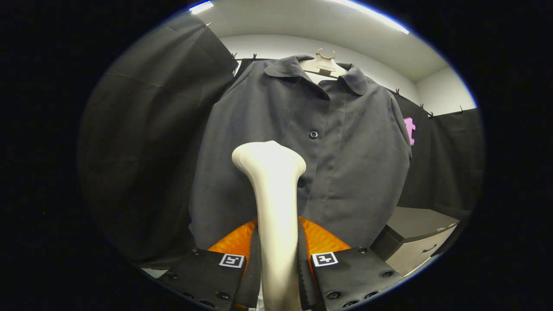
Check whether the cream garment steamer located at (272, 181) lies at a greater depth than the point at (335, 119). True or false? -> false
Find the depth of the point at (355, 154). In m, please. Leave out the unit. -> 0.237
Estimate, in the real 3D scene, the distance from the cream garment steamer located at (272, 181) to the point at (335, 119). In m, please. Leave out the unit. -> 0.202
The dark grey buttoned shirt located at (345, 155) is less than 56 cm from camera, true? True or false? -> true
